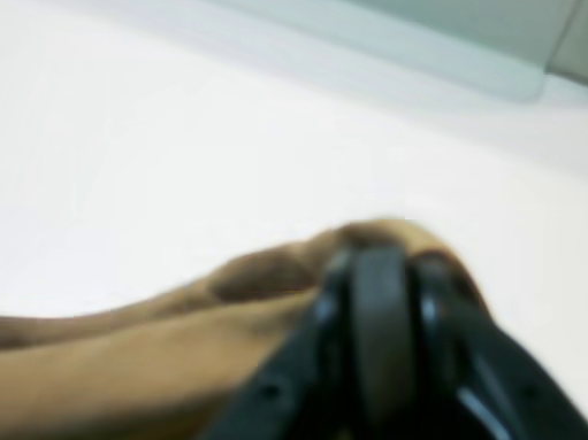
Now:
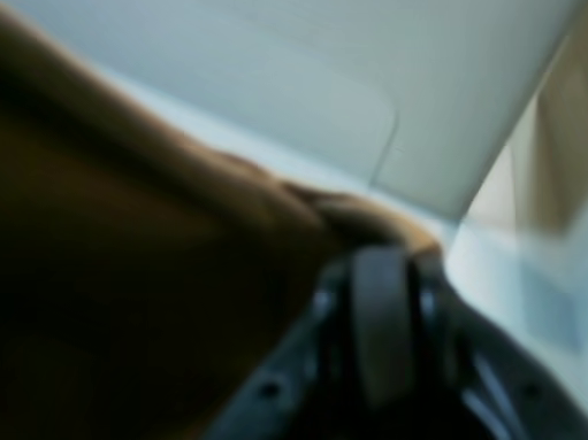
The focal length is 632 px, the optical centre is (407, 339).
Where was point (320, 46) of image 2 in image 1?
out of view
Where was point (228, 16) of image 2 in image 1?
out of view
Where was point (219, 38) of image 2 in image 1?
out of view
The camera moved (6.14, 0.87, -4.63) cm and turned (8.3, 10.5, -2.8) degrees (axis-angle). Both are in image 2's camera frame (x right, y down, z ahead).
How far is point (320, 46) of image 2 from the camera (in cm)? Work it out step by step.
Match in image 1: out of view, so can't triangulate
Estimated depth ≈ 52.5 cm
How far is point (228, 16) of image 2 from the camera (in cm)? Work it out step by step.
Match in image 1: out of view, so can't triangulate
Estimated depth ≈ 51.1 cm
